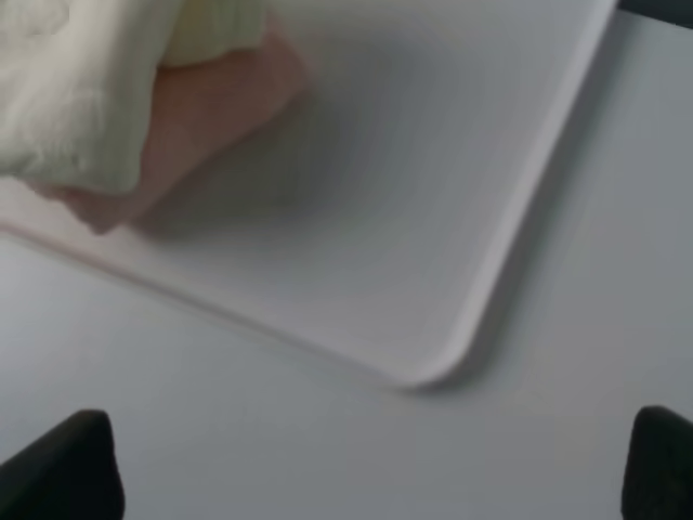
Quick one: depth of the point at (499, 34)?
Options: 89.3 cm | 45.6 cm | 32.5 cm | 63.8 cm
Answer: 32.5 cm
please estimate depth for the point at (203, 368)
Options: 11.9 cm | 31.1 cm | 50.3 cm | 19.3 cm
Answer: 31.1 cm
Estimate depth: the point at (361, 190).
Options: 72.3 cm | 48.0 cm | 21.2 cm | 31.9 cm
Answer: 31.9 cm
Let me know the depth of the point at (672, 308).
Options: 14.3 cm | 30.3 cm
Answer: 30.3 cm
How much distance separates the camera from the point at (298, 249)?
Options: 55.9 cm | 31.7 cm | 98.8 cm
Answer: 31.7 cm
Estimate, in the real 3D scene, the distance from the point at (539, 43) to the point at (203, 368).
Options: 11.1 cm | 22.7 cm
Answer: 22.7 cm
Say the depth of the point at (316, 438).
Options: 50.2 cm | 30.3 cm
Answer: 30.3 cm
